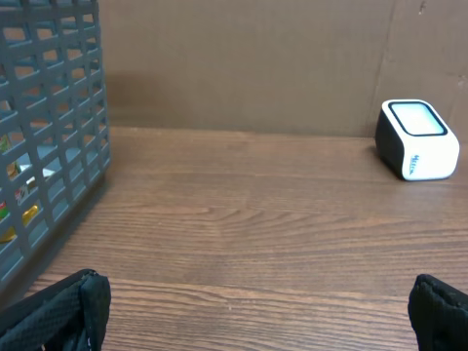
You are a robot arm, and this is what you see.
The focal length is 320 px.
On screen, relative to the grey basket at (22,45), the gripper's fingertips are lower.
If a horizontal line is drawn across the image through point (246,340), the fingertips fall above it.
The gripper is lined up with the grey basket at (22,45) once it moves 17.4 centimeters to the left and 5.7 centimeters up.
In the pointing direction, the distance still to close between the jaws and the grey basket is 18.2 centimeters.
